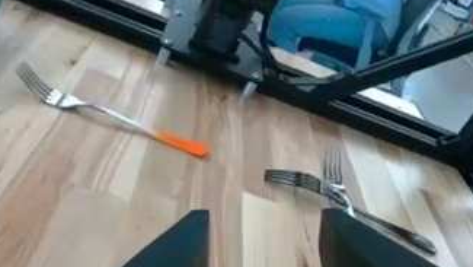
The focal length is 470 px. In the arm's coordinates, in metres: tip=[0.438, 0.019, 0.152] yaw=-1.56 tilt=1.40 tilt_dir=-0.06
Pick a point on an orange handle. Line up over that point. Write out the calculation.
Orange handle: pixel (191, 146)
Where the gripper would land: below the image
Gap right in the image ≈ 0.009 m
Gap up in the image ≈ 0.284 m
Image right, in the arm's axes = (cos(yaw), sin(yaw)) = (cos(-1.56), sin(-1.56)) = (0.011, -1.000)
Image up, in the arm's axes = (-sin(yaw), cos(yaw)) = (1.000, 0.011)
Move = gap right * image right + gap up * image up = 0.009 * (0.011, -1.000) + 0.284 * (1.000, 0.011) = (0.284, -0.006) m
New position = tip + move = (0.438, 0.019) + (0.284, -0.006) = (0.722, 0.013) m
Length of the move = sqrt(0.284^2 + (-0.006)^2) = 0.284 m
Lined up before the move (within 0.02 m)? 0.284 >= 0.02, so no
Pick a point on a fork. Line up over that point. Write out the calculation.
Fork: pixel (58, 99)
Where the gripper would land: below the image
Gap right in the image ≈ -0.112 m
Gap up in the image ≈ 0.284 m
Image right, in the arm's axes = (cos(yaw), sin(yaw)) = (cos(-1.56), sin(-1.56)) = (0.011, -1.000)
Image up, in the arm's axes = (-sin(yaw), cos(yaw)) = (1.000, 0.011)
Move = gap right * image right + gap up * image up = -0.112 * (0.011, -1.000) + 0.284 * (1.000, 0.011) = (0.283, 0.115) m
New position = tip + move = (0.438, 0.019) + (0.283, 0.115) = (0.721, 0.134) m
Length of the move = sqrt(0.283^2 + 0.115^2) = 0.305 m
Lined up before the move (within 0.02 m)? 0.305 >= 0.02, so no
